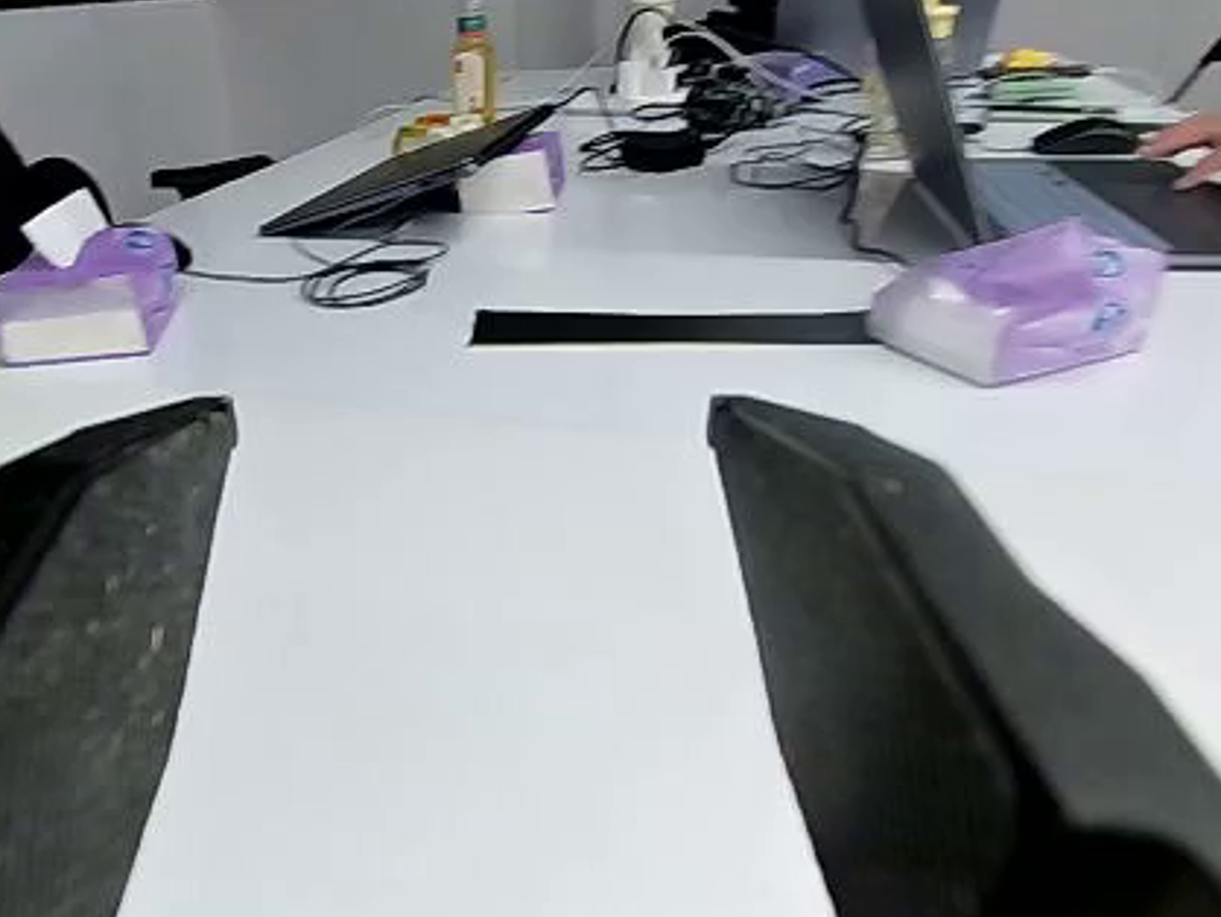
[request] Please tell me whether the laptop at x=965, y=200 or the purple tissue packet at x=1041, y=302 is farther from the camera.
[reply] The laptop.
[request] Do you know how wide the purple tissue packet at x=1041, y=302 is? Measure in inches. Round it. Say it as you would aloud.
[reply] Three inches.
